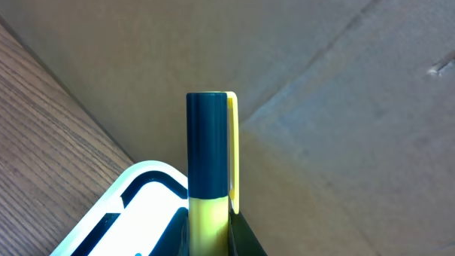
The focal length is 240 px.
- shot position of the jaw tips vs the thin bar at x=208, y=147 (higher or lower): lower
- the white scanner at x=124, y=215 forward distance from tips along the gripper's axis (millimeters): 24
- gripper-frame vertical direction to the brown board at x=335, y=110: up
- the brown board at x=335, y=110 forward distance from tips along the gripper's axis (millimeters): 69
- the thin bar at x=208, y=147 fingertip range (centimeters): 3.6
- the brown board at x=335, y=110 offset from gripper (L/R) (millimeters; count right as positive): 74
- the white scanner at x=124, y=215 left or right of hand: left
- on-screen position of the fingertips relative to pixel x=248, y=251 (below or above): above
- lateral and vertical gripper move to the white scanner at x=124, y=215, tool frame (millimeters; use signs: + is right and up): (-45, -21)
